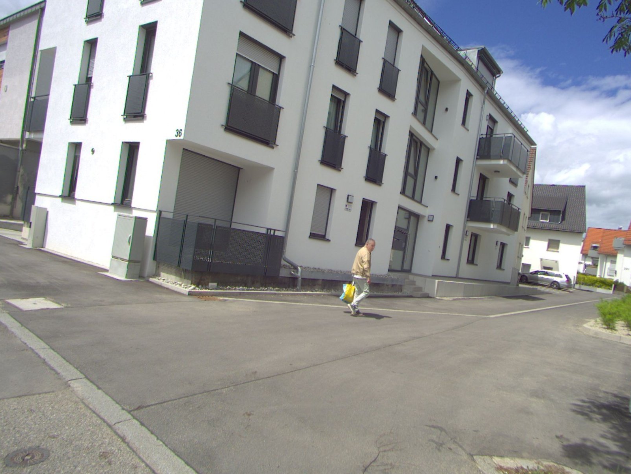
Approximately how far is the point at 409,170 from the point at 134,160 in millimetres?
9941

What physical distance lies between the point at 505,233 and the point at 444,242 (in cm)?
433

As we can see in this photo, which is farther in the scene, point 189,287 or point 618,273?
point 618,273

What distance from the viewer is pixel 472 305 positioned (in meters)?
13.6

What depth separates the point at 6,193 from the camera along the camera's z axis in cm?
1970

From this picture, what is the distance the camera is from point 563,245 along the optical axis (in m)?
40.1

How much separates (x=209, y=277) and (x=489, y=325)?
277 inches

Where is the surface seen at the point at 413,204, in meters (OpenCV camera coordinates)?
(3.95, -1.25, 15.55)

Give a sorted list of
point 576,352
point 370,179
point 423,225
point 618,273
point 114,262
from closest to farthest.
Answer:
1. point 576,352
2. point 114,262
3. point 370,179
4. point 423,225
5. point 618,273

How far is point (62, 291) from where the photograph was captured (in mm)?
7237

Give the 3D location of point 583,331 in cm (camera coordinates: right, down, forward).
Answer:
(756, 255, 1045)

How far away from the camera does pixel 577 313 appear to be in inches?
622

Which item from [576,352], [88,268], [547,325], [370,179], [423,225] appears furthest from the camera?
[423,225]

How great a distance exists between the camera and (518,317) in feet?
39.9

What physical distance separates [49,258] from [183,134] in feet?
17.4

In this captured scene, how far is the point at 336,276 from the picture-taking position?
11.6m

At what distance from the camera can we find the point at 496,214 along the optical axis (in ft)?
57.5

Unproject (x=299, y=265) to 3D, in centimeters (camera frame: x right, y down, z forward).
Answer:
(-48, 81, 1161)

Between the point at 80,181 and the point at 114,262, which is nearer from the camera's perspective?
the point at 114,262

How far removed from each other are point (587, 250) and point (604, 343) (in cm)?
8076

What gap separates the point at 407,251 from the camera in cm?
1732

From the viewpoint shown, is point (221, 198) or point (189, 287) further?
point (221, 198)

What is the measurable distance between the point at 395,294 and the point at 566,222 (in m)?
36.5
